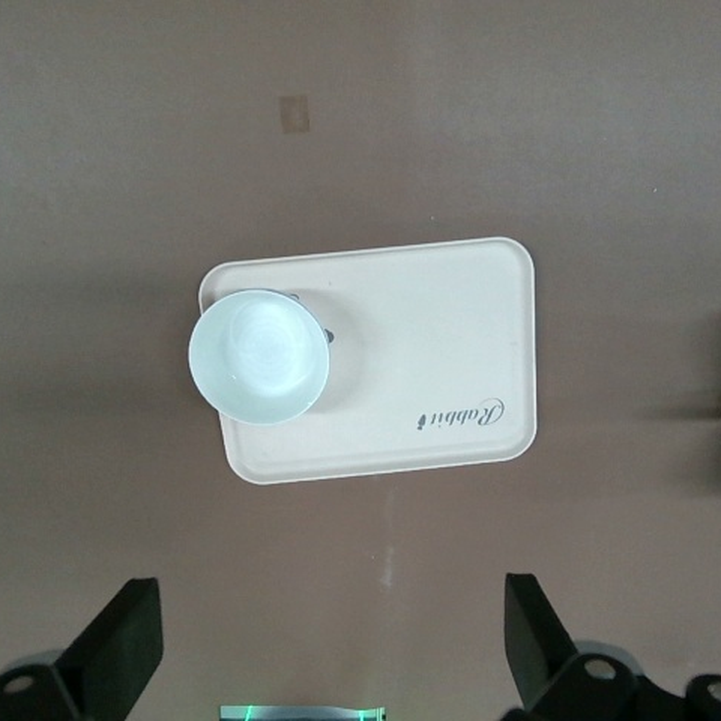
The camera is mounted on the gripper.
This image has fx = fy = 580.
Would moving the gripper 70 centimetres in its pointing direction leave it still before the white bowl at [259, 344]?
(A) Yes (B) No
B
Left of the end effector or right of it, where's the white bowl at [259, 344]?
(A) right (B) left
B
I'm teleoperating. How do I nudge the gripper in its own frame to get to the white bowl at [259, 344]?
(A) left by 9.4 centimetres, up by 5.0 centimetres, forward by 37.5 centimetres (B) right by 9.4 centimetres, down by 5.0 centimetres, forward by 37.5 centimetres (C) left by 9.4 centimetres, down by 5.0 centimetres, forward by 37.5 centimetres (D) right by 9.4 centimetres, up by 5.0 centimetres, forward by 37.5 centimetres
A
